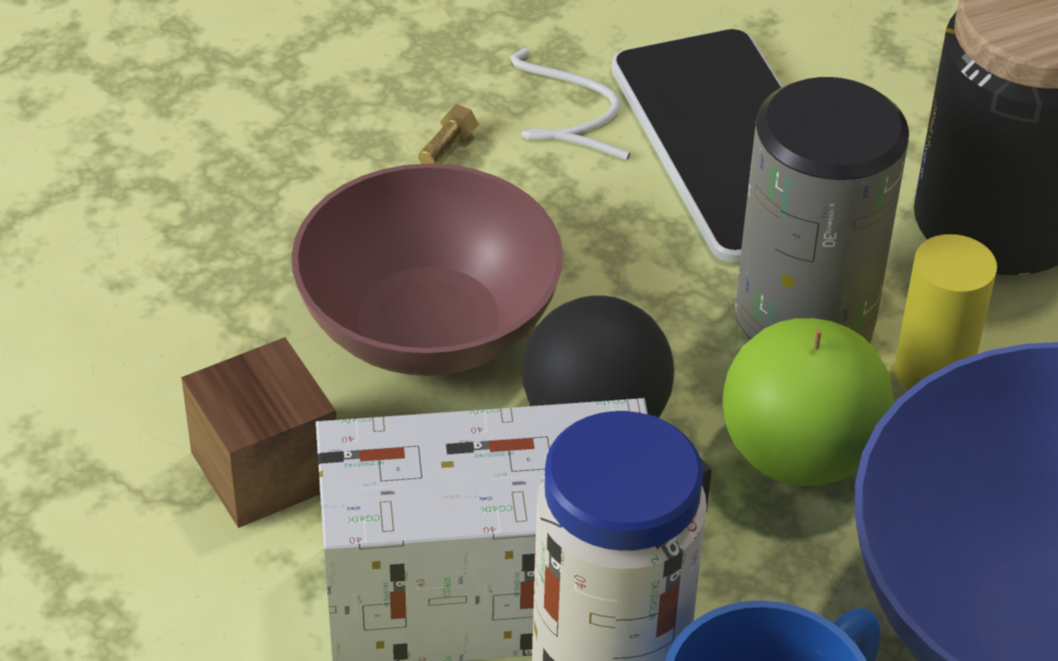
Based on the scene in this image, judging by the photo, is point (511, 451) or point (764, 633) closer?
point (764, 633)

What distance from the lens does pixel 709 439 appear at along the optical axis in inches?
41.11

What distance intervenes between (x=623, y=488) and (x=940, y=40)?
0.504 m

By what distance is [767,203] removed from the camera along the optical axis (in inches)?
40.16

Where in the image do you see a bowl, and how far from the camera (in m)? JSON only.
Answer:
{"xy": [427, 267], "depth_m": 1.110}

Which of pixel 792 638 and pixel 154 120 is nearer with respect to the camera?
pixel 792 638

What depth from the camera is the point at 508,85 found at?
3.974 feet

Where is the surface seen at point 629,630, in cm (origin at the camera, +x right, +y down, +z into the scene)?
(3.6, 10.9, 85.0)

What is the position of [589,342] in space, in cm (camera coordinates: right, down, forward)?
(2.6, 0.5, 99.6)

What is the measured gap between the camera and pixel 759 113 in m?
1.017

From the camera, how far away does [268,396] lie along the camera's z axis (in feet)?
3.253

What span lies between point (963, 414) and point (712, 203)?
7.87 inches

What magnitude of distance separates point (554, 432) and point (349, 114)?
31.4 cm

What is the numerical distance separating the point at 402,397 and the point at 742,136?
23.8 centimetres

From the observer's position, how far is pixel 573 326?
100.2 centimetres

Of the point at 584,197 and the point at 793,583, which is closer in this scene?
the point at 793,583

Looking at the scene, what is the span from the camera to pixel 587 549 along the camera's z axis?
2.709 ft

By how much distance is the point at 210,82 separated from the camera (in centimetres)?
120.9
